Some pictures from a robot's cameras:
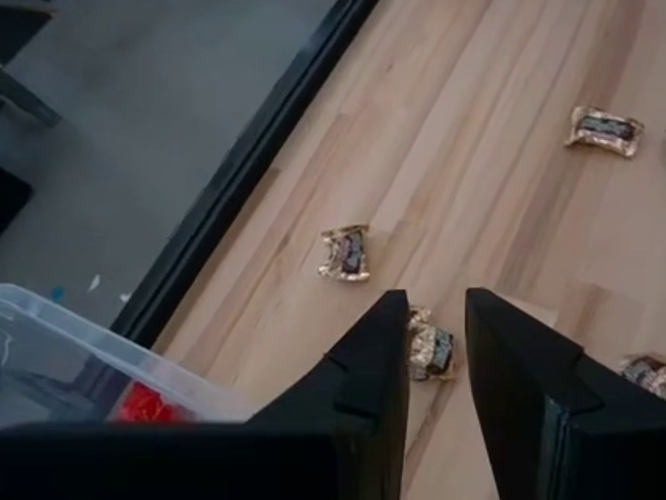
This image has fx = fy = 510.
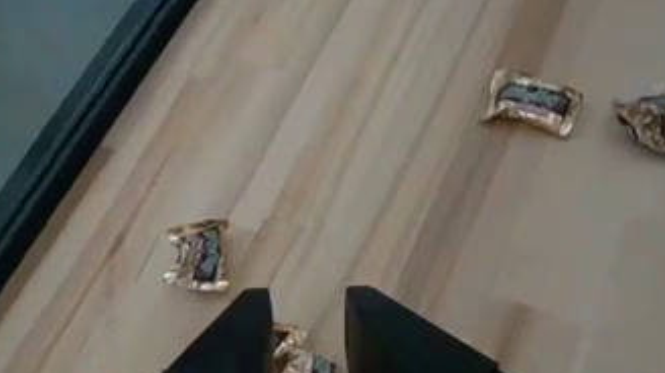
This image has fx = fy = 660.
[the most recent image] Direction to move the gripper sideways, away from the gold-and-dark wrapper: right.
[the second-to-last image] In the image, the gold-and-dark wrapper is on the right.
